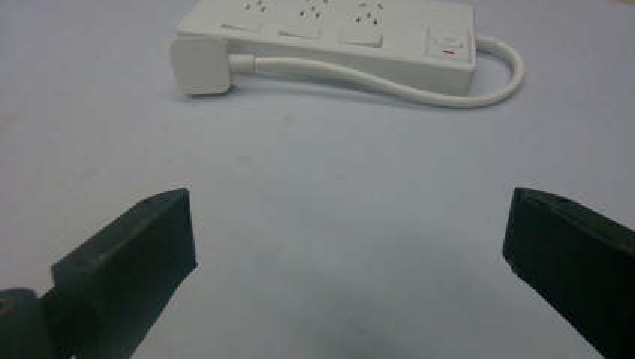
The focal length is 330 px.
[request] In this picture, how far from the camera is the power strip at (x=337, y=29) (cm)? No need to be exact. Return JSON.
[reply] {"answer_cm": 23}
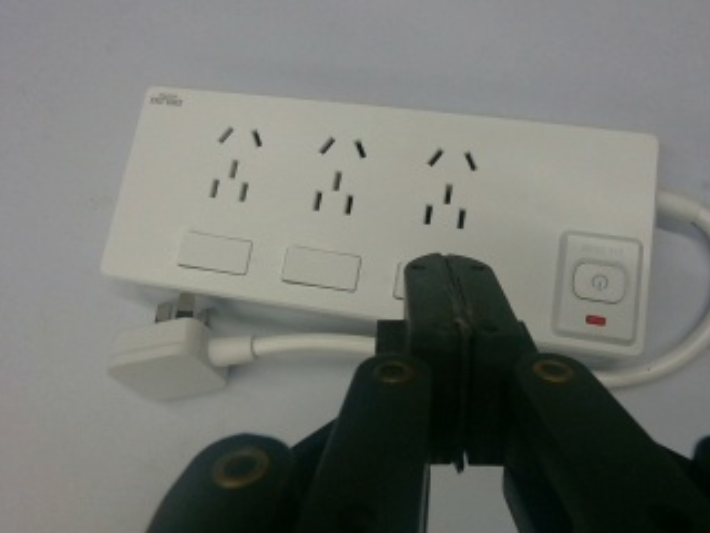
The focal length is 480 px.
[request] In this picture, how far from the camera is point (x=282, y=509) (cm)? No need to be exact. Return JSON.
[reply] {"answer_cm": 5}
